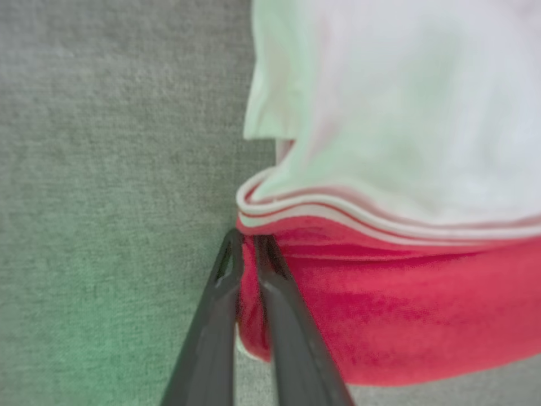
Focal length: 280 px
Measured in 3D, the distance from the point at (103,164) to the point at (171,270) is 0.038 m.
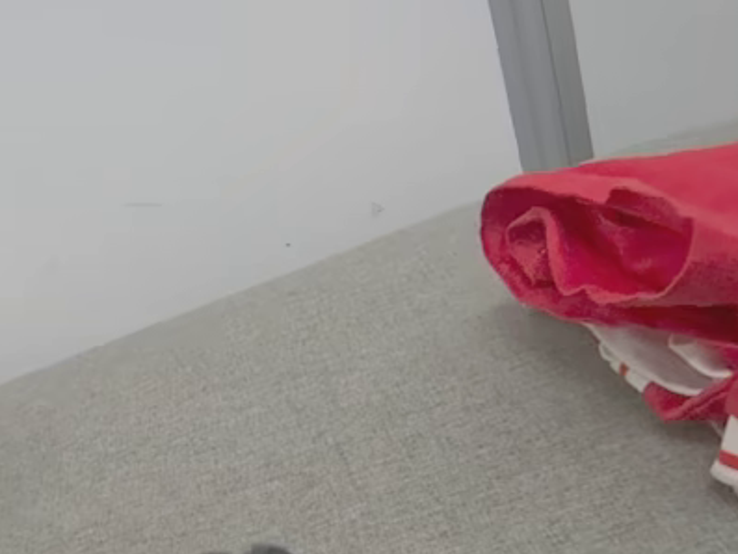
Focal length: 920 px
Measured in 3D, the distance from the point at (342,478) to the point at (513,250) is 0.091 m.
